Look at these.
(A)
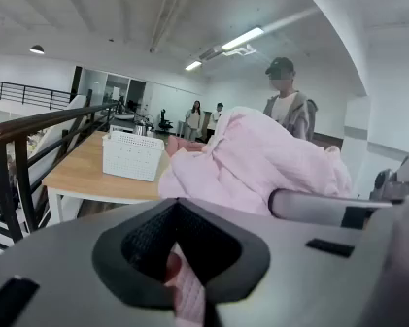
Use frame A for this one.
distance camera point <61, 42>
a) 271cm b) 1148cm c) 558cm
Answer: a)
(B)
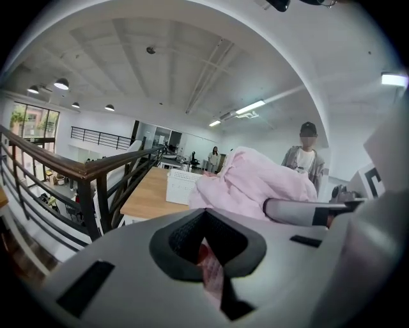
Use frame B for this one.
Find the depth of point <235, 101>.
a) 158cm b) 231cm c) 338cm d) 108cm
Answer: c)
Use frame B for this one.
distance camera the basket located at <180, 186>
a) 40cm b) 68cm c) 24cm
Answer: b)
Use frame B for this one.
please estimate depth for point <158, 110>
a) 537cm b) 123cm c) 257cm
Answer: a)
